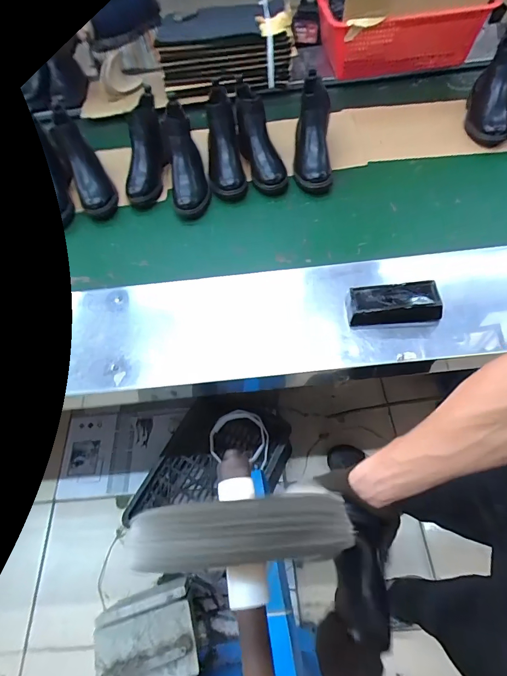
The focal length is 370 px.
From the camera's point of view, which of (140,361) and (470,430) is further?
(140,361)

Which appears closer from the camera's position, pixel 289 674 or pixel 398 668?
pixel 289 674

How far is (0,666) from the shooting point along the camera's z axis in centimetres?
99.8

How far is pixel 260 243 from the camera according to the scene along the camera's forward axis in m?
0.832

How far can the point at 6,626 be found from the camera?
1037 millimetres

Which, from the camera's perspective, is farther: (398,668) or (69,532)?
(69,532)

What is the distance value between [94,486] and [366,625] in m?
1.028

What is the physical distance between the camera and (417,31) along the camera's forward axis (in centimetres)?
93.8

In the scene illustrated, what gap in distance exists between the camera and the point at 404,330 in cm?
64.5

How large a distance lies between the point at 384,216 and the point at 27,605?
1.443 metres

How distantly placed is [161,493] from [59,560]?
43.0 centimetres

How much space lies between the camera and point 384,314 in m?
0.636

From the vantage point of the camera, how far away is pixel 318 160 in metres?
0.827

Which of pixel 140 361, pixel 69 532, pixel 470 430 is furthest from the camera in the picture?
pixel 69 532

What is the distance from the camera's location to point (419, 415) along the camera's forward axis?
3.888 ft

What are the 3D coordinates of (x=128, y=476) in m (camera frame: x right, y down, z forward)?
(-0.431, 0.478, 1.259)

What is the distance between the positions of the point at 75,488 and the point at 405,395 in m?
1.126

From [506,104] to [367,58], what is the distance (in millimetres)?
400

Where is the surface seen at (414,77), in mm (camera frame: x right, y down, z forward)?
(476, -769, 1081)

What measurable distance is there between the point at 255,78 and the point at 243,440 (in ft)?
3.456

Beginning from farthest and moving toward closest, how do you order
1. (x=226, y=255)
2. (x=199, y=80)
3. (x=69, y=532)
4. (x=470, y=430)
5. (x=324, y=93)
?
(x=69, y=532), (x=199, y=80), (x=324, y=93), (x=226, y=255), (x=470, y=430)

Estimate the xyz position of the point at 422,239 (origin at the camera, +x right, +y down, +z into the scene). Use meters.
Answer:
(0.374, -0.219, 0.809)

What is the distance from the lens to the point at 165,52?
944mm
